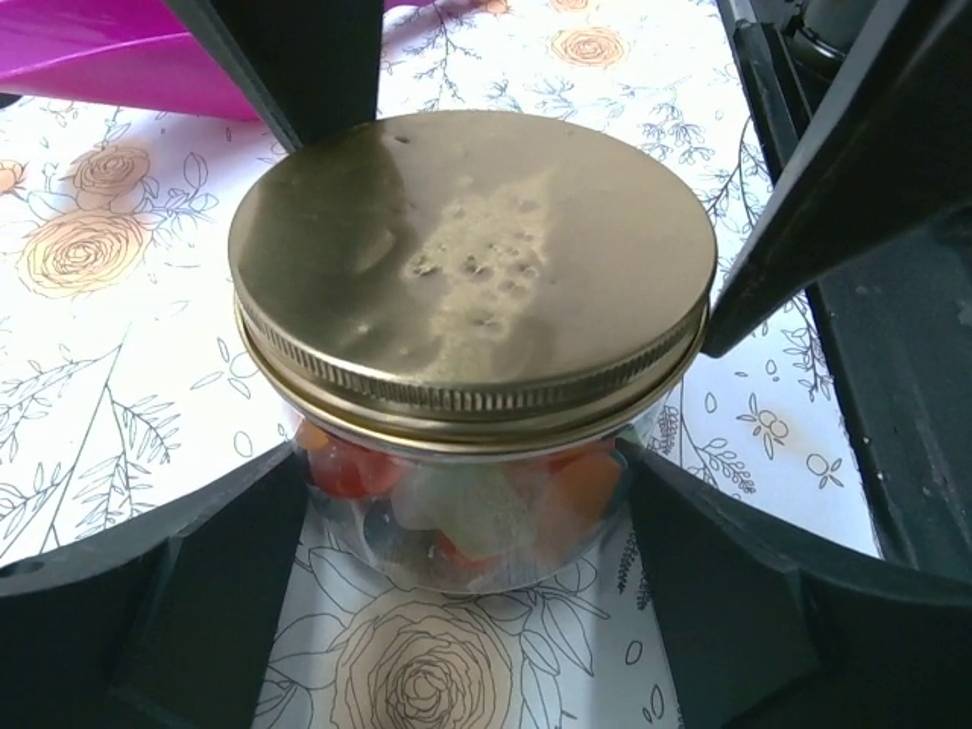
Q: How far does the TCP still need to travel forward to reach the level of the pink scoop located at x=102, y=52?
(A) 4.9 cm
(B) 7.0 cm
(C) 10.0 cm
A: (C)
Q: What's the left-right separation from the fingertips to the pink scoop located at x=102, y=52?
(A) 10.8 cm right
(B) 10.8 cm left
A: (B)
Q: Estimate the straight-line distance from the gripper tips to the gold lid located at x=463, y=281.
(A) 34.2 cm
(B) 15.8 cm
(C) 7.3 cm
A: (C)
